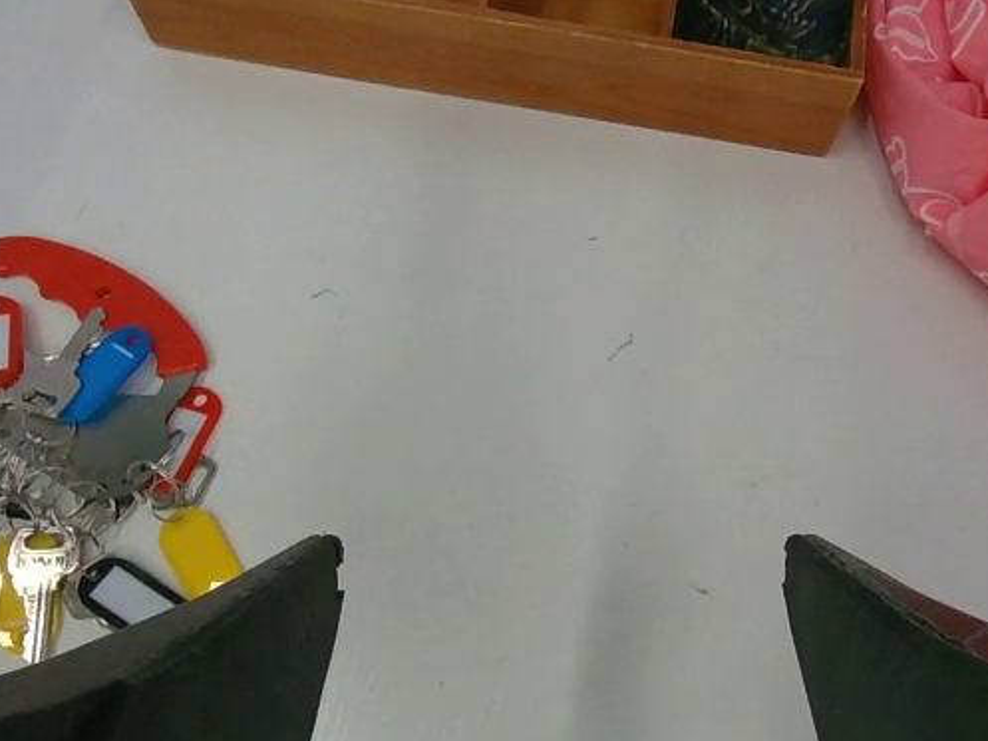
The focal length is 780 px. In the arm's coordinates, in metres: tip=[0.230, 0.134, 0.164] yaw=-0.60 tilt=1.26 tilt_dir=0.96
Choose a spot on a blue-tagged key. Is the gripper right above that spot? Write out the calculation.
Blue-tagged key: pixel (120, 354)
Spot straight below the gripper: (553, 653)
Gap right in the picture ≈ -0.179 m
Gap up in the picture ≈ 0.118 m
Picture right, in the arm's axes = (cos(yaw), sin(yaw)) = (cos(-0.60), sin(-0.60)) = (0.825, -0.565)
Picture up, in the arm's axes = (-sin(yaw), cos(yaw)) = (0.565, 0.825)
Move = gap right × picture right + gap up × picture up = -0.179 × (0.825, -0.565) + 0.118 × (0.565, 0.825) = (-0.081, 0.198) m
Goal = tip + move = (0.230, 0.134) + (-0.081, 0.198) = (0.149, 0.332) m
Distance to move = √((-0.081)² + 0.198²) = 0.214 m
Lined up (within 0.02 m)? 0.214 ≥ 0.02, so no
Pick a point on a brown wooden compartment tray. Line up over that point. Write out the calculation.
Brown wooden compartment tray: pixel (587, 50)
Spot straight below the gripper: (553, 653)
Gap right in the picture ≈ 0.013 m
Gap up in the picture ≈ 0.259 m
Picture right, in the arm's axes = (cos(yaw), sin(yaw)) = (cos(-0.60), sin(-0.60)) = (0.825, -0.565)
Picture up, in the arm's axes = (-sin(yaw), cos(yaw)) = (0.565, 0.825)
Move = gap right × picture right + gap up × picture up = 0.013 × (0.825, -0.565) + 0.259 × (0.565, 0.825) = (0.157, 0.206) m
Goal = tip + move = (0.230, 0.134) + (0.157, 0.206) = (0.387, 0.340) m
Distance to move = √(0.157² + 0.206²) = 0.259 m
Lined up already (within 0.02 m)? 0.259 ≥ 0.02, so no
